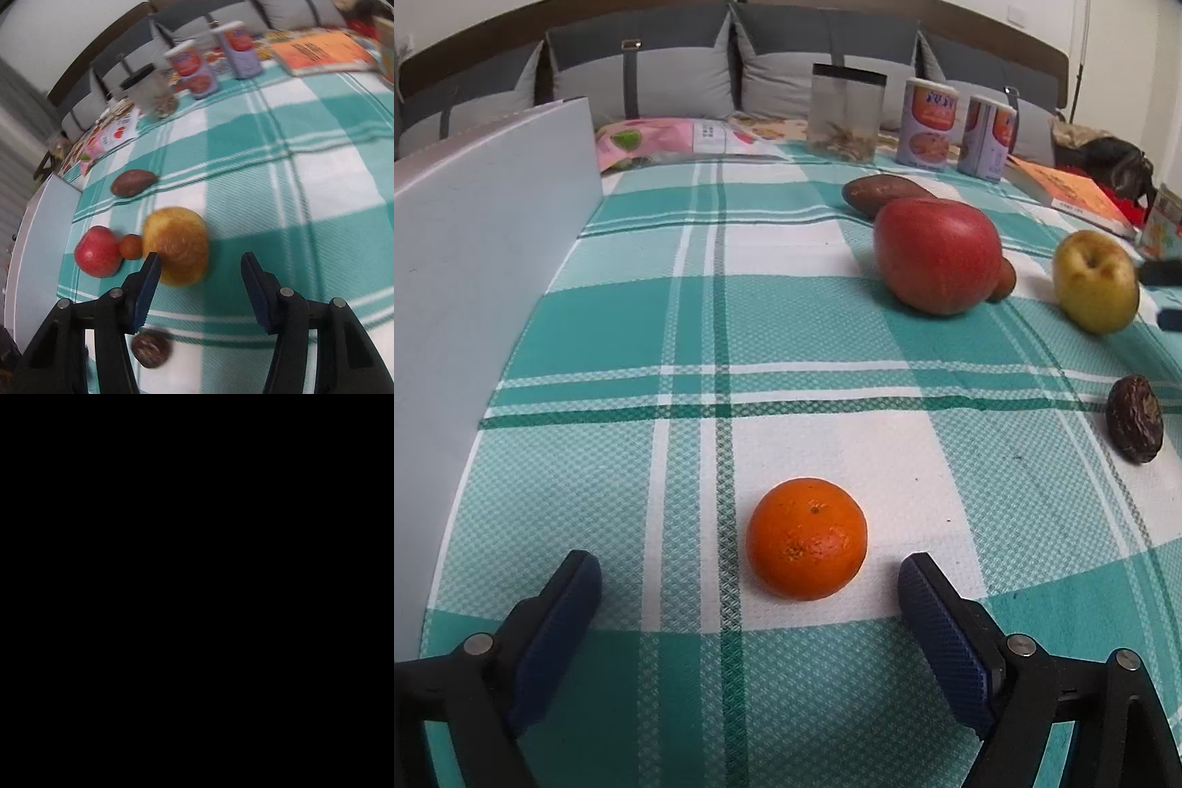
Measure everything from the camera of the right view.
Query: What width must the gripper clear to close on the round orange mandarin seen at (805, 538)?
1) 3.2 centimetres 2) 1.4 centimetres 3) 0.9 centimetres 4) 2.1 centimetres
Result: 1)
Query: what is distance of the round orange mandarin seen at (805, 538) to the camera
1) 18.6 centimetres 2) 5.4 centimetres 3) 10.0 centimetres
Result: 3)
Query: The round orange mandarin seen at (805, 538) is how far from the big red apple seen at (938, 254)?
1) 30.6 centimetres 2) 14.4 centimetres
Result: 2)
